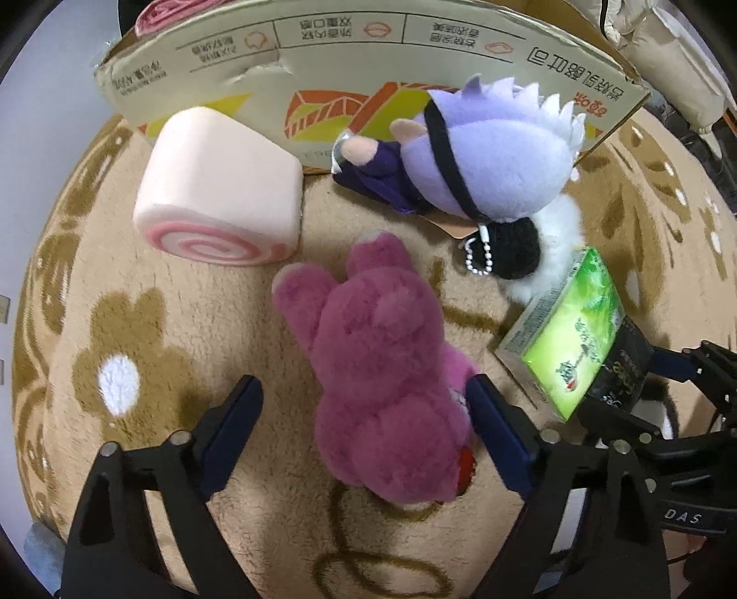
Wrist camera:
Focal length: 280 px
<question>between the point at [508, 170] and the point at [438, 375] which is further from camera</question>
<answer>The point at [438, 375].</answer>
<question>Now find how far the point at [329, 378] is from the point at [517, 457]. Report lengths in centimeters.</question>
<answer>6.9 cm.</answer>
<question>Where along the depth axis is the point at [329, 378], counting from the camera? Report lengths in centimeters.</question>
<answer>9.9 cm.</answer>
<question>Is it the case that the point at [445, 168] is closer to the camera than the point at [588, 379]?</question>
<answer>Yes.</answer>
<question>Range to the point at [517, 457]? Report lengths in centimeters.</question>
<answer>6.5 cm.</answer>
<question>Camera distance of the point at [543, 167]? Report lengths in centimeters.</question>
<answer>6.9 cm.</answer>
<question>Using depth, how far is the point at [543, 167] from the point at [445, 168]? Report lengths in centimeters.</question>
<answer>3.3 cm.</answer>
